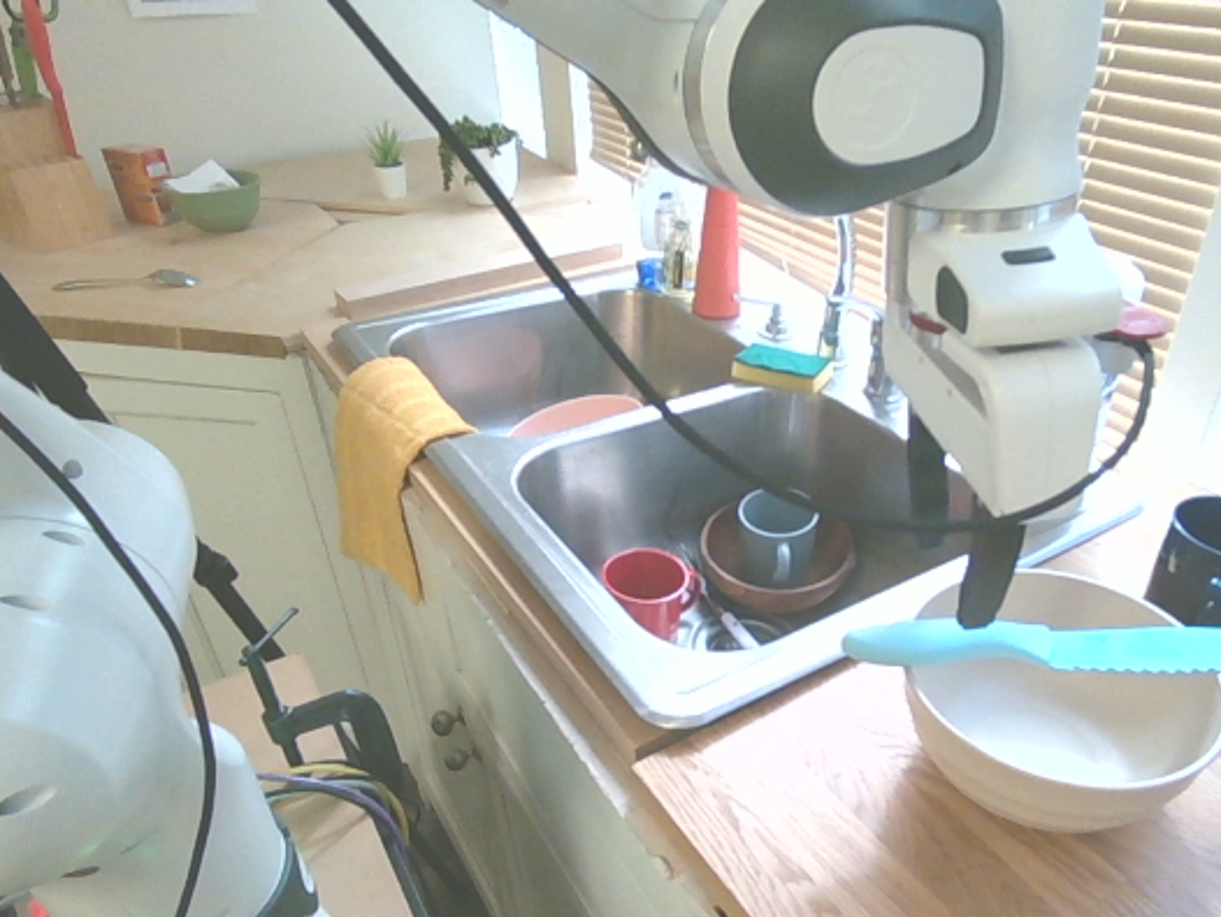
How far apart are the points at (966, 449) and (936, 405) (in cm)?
4.7
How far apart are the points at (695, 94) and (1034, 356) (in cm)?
17.1
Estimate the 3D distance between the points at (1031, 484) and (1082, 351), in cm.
5.7
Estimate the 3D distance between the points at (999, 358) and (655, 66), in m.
0.193
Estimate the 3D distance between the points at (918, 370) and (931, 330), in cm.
6.0
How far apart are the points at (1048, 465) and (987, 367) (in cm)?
4.9
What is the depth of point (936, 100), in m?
0.329
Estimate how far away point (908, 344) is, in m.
0.505
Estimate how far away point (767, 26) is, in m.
0.314
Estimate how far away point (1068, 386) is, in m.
0.372
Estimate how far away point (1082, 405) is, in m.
0.374
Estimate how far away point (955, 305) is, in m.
0.379
